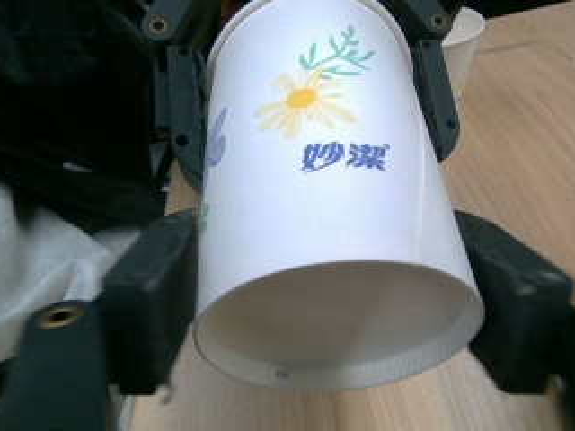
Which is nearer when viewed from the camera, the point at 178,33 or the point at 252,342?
the point at 252,342

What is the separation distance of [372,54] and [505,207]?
23.9 centimetres

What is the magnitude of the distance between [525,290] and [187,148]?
0.09 meters

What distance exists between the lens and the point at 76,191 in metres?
0.30

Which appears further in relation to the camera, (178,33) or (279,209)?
(178,33)

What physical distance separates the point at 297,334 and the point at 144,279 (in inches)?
1.22

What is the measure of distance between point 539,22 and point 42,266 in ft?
1.80

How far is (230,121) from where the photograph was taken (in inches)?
3.16

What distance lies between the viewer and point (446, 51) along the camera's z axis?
291 mm

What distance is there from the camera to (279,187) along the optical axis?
2.60 inches

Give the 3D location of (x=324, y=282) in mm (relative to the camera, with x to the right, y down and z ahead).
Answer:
(6, 11, 63)

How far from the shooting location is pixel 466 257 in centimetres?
6.9

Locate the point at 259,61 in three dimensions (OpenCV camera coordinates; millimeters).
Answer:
(-6, -33, 84)

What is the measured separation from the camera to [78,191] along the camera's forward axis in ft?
0.99

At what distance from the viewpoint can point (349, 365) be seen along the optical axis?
0.282ft

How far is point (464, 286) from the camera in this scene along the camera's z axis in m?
0.07
